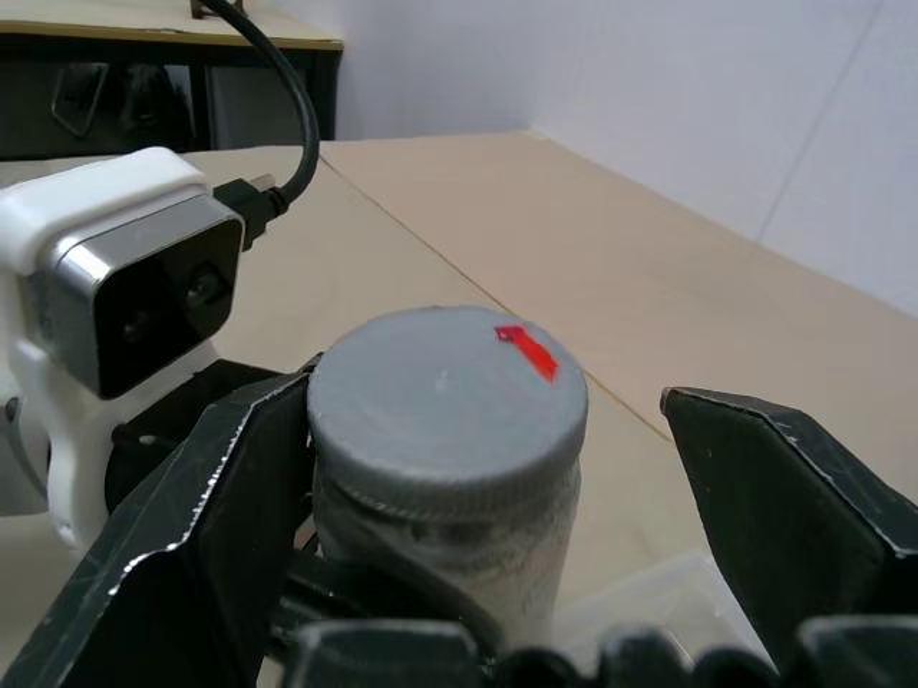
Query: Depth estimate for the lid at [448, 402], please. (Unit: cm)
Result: 9.2 cm
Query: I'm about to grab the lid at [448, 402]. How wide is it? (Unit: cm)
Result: 4.5 cm
